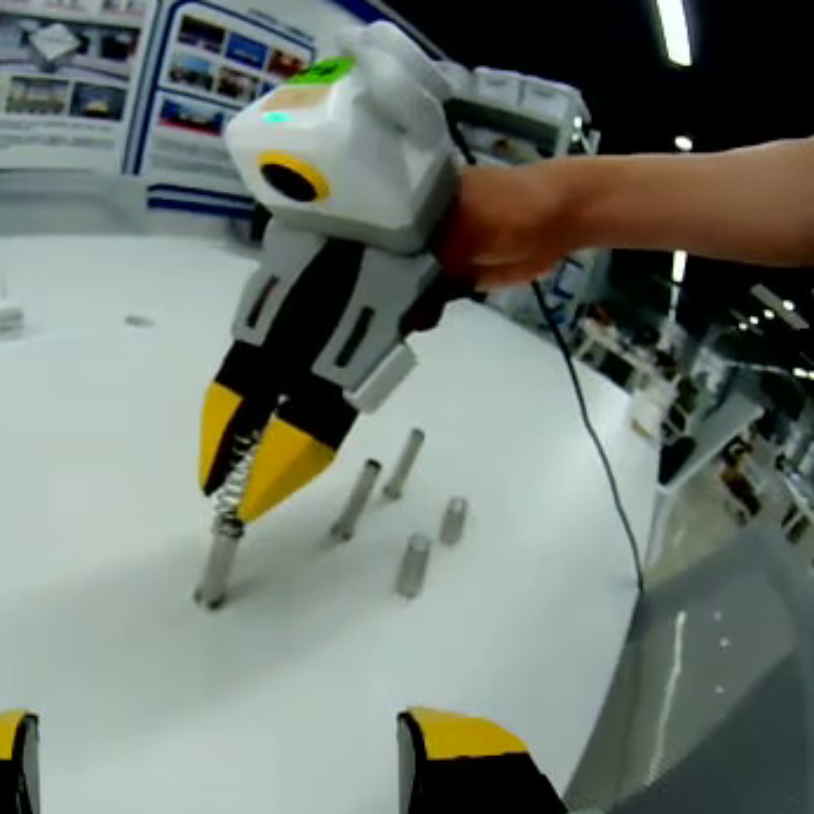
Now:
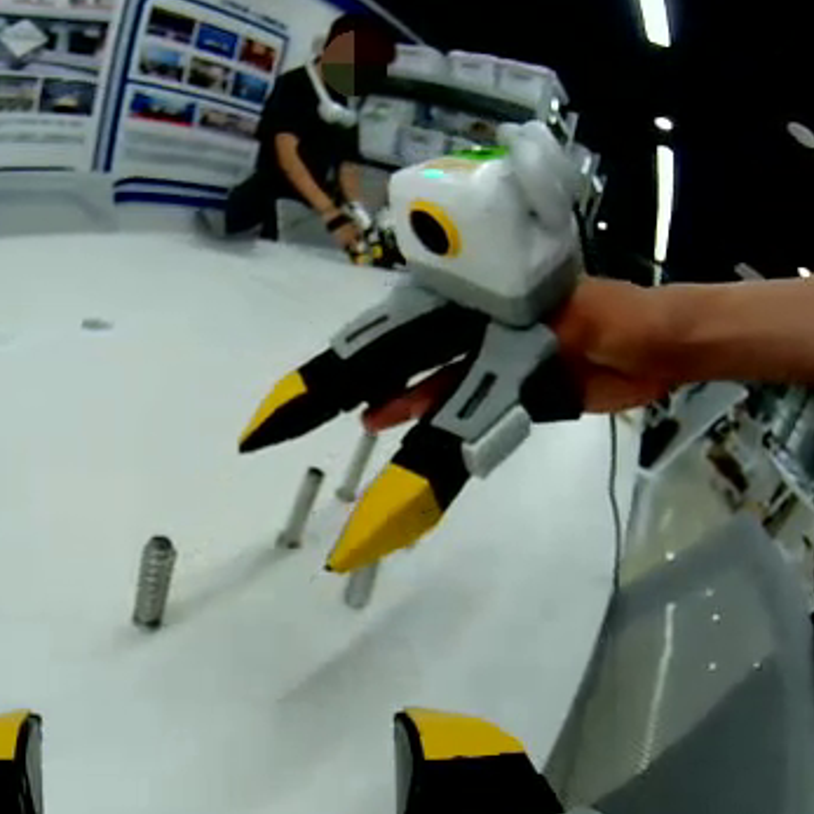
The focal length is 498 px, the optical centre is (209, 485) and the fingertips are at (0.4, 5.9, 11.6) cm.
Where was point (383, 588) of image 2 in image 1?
[423, 586]
